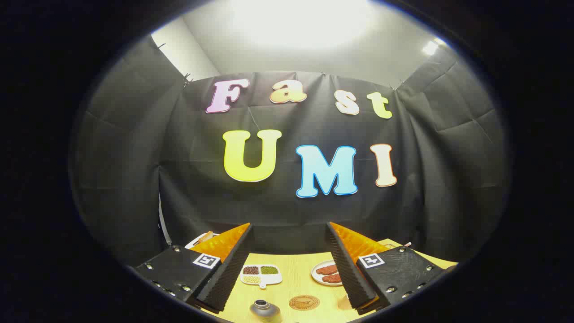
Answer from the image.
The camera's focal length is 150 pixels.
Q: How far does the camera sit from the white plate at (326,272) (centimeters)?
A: I'd say 40.5 cm.
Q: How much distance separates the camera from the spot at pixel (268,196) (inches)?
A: Maybe 27.3 in.
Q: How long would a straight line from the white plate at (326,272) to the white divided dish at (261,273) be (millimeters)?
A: My estimate is 258 mm.
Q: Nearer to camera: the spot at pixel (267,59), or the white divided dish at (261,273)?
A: The closer one is the white divided dish at (261,273).
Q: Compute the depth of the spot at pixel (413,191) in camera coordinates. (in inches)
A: That's 29.5 in.
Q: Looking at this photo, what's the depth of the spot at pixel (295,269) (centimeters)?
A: About 48.5 cm from the camera.
